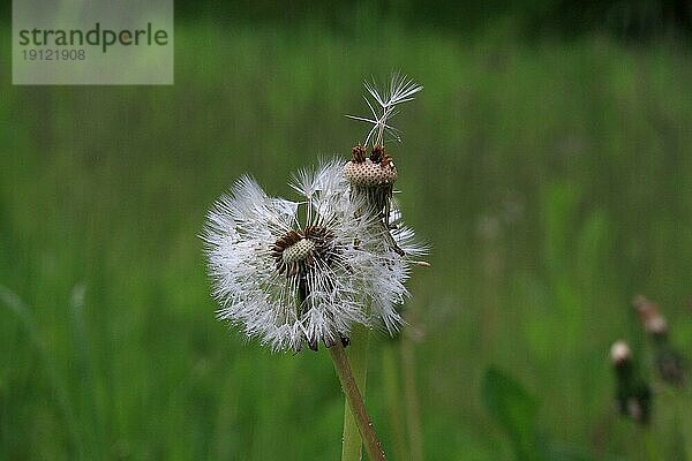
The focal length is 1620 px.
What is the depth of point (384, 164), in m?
0.324
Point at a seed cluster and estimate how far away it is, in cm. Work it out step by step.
Pixel: (302, 250)
Endpoints: (276, 262), (332, 236)
Size in pixels = sqrt((332 - 276)^2 + (262 - 236)^2) = 62 px
Actual size ≈ 1.3 cm
Depth = focal length * actual size / size in pixels = 1620 * 1.3 / 62 = 34.0 cm
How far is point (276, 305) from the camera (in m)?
0.345
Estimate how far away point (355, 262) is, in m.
0.335
